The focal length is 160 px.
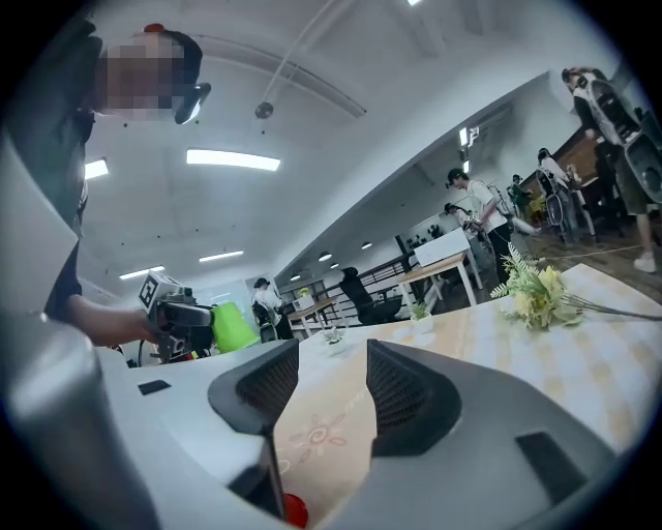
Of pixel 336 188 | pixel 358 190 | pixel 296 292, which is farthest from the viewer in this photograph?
pixel 296 292

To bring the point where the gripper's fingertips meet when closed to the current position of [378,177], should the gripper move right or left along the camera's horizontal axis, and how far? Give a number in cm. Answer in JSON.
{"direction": "right", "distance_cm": 73.3}

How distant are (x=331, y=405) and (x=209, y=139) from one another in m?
3.25

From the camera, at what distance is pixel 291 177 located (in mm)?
3274

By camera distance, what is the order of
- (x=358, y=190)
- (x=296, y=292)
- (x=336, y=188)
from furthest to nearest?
(x=296, y=292)
(x=336, y=188)
(x=358, y=190)

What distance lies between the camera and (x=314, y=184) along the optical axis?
3236 millimetres

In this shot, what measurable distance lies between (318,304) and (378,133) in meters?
3.29

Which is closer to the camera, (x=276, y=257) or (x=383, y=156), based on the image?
(x=383, y=156)

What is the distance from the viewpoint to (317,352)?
615 millimetres

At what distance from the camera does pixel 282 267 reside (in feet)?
16.53

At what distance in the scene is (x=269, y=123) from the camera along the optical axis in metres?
1.90

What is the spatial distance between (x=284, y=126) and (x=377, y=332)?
3.11 m

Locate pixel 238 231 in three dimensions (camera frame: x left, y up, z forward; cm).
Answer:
(289.9, 103.6, 440.1)

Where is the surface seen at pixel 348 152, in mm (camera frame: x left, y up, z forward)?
(-296, 2039, 2492)

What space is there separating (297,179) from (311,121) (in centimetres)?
142.6

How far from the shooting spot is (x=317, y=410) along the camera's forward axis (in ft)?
0.86

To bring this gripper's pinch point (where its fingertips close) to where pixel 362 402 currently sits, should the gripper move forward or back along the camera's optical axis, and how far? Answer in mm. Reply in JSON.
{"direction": "forward", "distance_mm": 139}

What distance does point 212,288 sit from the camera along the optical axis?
4.17 meters

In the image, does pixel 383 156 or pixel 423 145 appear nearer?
pixel 423 145

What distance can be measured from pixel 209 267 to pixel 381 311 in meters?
5.12

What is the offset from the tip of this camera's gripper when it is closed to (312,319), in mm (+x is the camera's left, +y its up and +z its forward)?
(548, -1555, 4344)

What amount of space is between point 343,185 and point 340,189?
0.10 metres

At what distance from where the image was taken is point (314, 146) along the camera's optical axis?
266.4cm

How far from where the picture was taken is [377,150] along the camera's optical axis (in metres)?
2.12

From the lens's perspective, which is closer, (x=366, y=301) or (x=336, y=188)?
(x=366, y=301)

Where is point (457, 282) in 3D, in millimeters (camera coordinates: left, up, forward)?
(-2352, -325, 2462)

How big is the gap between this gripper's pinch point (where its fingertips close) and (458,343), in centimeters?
36.1
